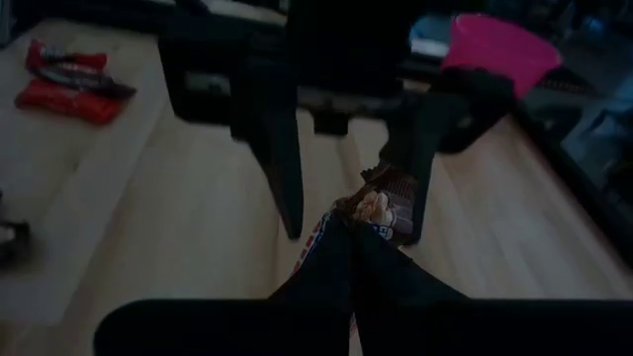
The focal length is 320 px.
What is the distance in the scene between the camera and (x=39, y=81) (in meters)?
0.337

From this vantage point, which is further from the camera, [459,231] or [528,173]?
[528,173]

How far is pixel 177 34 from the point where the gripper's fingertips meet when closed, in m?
0.114

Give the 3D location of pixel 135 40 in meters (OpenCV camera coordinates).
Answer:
(-0.261, -0.199, 0.453)

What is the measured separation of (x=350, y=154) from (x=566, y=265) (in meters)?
0.257

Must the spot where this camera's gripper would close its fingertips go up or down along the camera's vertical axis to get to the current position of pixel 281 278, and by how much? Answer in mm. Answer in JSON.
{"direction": "down", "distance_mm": 60}

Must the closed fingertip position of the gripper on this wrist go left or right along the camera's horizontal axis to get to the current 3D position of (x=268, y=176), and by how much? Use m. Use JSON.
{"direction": "left", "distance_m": 0.035}

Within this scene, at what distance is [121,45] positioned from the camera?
0.435 meters

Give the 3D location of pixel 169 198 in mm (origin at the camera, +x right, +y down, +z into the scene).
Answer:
(-134, 16, 287)

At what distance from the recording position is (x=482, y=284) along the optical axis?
0.971 feet

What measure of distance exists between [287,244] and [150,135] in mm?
187

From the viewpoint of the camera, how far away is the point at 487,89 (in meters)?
0.172

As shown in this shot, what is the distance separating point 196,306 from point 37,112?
40.5cm

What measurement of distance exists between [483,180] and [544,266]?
11.9 cm

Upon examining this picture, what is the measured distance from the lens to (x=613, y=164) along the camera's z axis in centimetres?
202.6

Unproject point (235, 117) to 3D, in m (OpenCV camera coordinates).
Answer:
(-0.045, -0.034, 0.172)

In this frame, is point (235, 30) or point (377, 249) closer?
point (377, 249)

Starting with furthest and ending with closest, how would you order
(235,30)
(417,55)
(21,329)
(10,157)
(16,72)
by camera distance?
(417,55)
(16,72)
(10,157)
(21,329)
(235,30)

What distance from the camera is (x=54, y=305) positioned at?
21.1cm

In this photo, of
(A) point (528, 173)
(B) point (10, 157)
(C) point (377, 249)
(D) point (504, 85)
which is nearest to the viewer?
(C) point (377, 249)

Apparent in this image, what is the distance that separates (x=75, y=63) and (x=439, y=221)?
1.434 ft

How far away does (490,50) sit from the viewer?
408 millimetres

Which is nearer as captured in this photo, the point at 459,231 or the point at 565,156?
the point at 459,231

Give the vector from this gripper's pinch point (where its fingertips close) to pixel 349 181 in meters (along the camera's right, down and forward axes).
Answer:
(0.022, -0.017, 0.243)

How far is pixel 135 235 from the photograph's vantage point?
0.841ft

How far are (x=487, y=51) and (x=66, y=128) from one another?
19.21 inches

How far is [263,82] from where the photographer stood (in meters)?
0.146
